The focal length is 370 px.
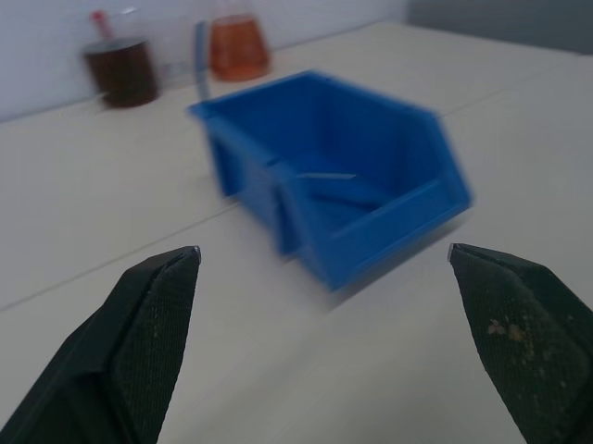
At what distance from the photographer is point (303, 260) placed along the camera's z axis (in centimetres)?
24.4

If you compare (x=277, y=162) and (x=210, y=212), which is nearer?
(x=277, y=162)

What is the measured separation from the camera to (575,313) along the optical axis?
0.206ft

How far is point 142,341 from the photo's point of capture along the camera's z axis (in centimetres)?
6.6

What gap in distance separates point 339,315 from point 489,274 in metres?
0.15

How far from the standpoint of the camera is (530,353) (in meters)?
0.07

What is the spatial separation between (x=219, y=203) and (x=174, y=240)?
0.179ft

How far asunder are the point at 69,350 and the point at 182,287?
33 mm

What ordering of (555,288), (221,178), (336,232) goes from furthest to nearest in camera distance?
(221,178)
(336,232)
(555,288)

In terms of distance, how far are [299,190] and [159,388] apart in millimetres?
143

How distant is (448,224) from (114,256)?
26.5cm

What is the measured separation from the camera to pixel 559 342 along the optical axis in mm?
61

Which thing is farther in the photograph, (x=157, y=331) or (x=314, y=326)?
(x=314, y=326)

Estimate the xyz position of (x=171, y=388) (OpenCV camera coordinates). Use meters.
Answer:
(-0.027, 0.037, 0.080)

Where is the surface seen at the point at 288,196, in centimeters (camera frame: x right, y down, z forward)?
(-0.4, -1.5, 20.6)

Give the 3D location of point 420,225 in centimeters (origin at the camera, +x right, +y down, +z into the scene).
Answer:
(8.0, 0.1, 23.8)

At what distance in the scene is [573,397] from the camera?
5.8 centimetres

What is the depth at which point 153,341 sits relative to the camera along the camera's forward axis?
2.78 inches

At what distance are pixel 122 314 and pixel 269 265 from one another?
7.76 inches

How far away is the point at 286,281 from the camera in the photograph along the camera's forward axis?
24.9cm

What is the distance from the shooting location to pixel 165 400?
76 millimetres

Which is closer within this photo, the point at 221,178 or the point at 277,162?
the point at 277,162

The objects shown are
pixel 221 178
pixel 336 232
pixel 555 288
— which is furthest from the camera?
pixel 221 178
